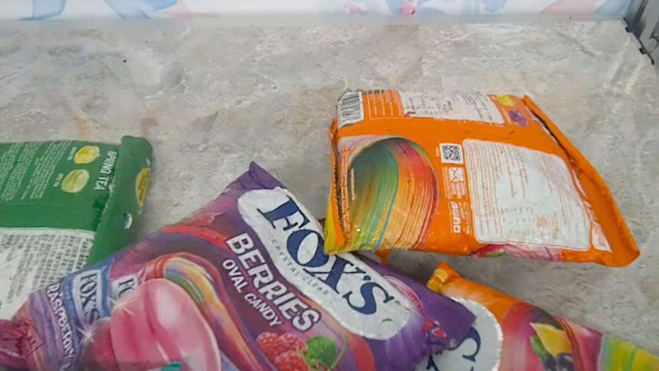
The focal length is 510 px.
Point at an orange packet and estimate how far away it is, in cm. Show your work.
Location: (462, 174)
Edge pixels: (333, 169), (604, 182)
Size in pixels = √((604 − 333)² + (182 − 169)²) = 271 px
True size ≈ 15.1 cm
Distance = focal length × true size / size in pixels = 510 × 15.1 / 271 = 28.4 cm
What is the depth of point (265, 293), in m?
0.21
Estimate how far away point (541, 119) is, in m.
0.32
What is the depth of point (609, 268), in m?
0.28
